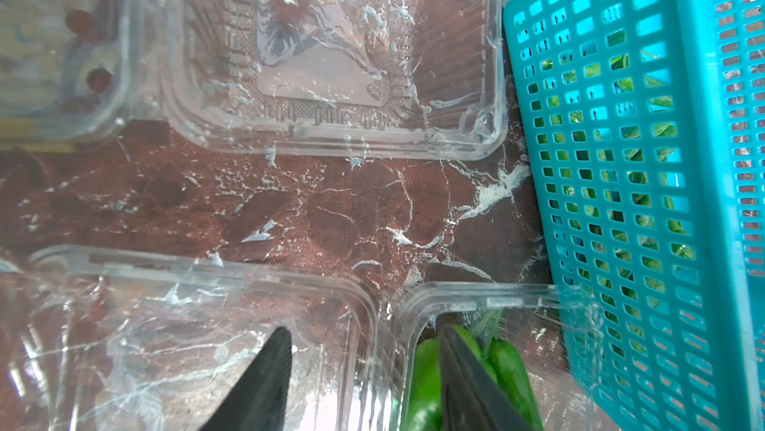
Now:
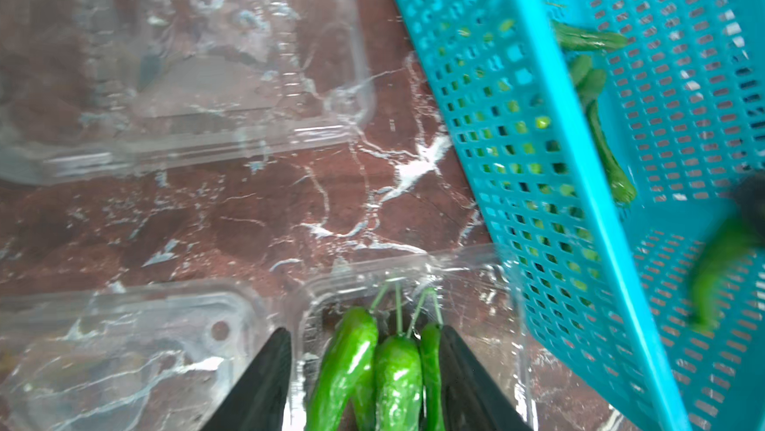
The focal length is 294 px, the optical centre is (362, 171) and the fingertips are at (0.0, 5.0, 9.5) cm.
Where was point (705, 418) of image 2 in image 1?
out of view
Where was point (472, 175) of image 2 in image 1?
[548, 210]
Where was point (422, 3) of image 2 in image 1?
[541, 32]
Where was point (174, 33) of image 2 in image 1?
[303, 15]
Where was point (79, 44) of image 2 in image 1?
[221, 10]
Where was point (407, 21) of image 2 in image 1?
[512, 45]
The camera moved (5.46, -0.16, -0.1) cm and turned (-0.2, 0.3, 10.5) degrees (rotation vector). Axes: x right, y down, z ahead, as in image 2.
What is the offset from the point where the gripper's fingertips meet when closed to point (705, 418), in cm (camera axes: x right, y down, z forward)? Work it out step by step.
Match in image 1: out of view, so can't triangulate
Depth ≈ 15.8 cm
Right of the camera ≈ 18.6 cm
Down from the camera ≈ 12.5 cm
Offset = (right, down, depth) − fingertips = (18.6, 12.5, 15.8) − (0.0, 5.0, 9.5) = (18.6, 7.5, 6.3) cm
Would the fingertips close on that exact spot? no
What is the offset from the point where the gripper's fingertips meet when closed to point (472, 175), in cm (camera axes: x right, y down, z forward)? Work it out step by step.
Match in image 1: (548, 210)
Lens distortion: small
Corrected for the turn = (548, 210) rotated by (0.2, -0.3, -10.5) degrees = (550, 175)
Disparity in x = 550 − 472 = 78 px
Pixels from centre = 550 − 362 = 188 px
Depth = (focal length × move right − pixels from centre × move ahead) / disparity = (294 × 5.46 − 188 × (-0.1)) / 78 = (1605.24 − (-18.8)) / 78 = 1624.04 / 78 = 20.8 cm
Right of the camera = (x − centre x) × depth / focal length = (472 − 362) × 20.8 / 294 = 7.8 cm
Down from the camera = (y − centre y) × depth / focal length = (175 − 171) × 20.8 / 294 = 0.3 cm
Offset = (right, down, depth) − fingertips = (7.8, 0.3, 20.8) − (0.0, 5.0, 9.5) = (7.8, -4.7, 11.3) cm
Would the fingertips close on that exact spot? no
